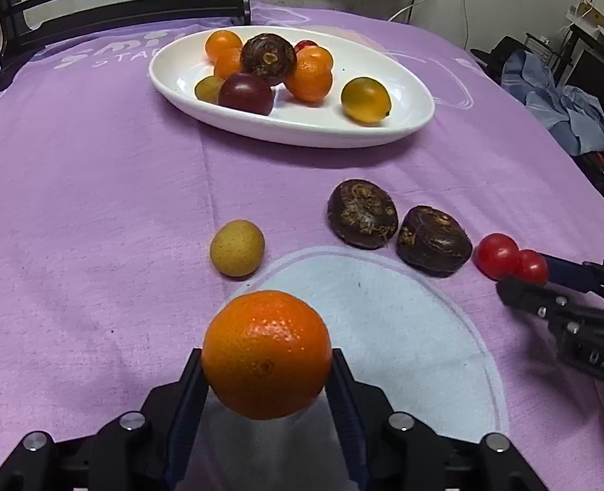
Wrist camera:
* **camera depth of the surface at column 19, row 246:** 14.3 centimeters
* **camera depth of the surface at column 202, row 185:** 19.4 centimeters
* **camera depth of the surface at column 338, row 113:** 26.9 centimeters
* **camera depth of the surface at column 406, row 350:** 15.4 centimeters
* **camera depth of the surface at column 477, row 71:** 46.1 centimeters
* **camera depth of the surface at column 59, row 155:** 19.4 centimeters
